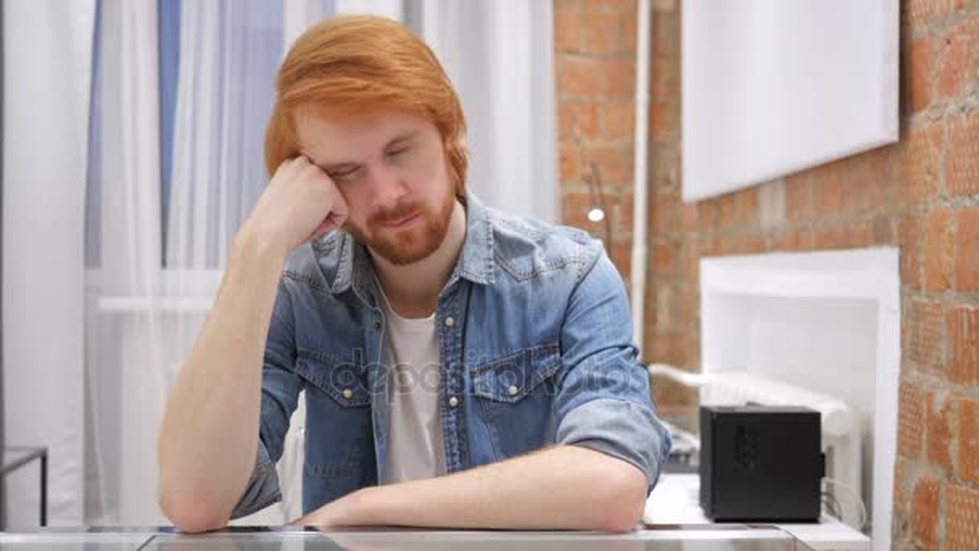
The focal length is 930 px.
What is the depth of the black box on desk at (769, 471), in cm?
174.6
